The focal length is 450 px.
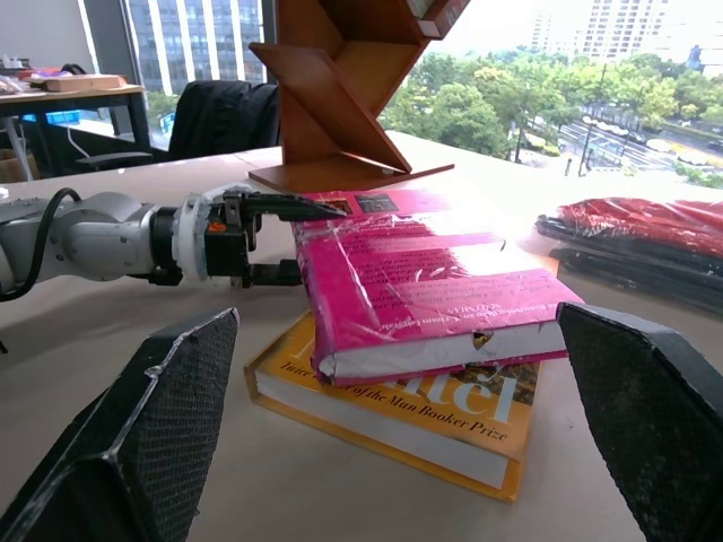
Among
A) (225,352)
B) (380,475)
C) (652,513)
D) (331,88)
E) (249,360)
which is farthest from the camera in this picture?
(331,88)

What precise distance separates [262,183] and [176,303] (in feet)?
1.011

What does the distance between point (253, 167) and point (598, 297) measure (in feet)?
1.701

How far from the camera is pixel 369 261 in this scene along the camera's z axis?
29.3cm

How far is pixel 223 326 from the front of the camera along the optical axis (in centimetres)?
9.3

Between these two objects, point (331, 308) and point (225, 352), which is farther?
point (331, 308)

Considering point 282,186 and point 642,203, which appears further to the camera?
point 282,186

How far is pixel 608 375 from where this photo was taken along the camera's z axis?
8.0 centimetres

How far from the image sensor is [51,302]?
34.9 centimetres

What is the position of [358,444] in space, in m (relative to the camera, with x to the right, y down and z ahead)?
(0.001, 0.085, 0.218)

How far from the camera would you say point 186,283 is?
1.229ft

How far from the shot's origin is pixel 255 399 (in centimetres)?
24.9

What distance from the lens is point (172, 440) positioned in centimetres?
6.9

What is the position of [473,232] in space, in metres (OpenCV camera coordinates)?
(0.089, -0.029, 0.334)

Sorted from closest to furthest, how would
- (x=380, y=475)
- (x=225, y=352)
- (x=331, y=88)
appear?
(x=225, y=352)
(x=380, y=475)
(x=331, y=88)

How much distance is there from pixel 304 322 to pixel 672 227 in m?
0.302

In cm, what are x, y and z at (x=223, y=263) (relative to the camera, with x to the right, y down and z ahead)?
(-9.6, -0.5, 32.1)

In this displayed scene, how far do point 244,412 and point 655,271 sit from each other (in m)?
0.336

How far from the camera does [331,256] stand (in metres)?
0.299

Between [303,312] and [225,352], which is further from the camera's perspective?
[303,312]

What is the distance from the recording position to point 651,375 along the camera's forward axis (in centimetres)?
6.9

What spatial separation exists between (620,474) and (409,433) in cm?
15.0

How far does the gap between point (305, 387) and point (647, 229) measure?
301mm
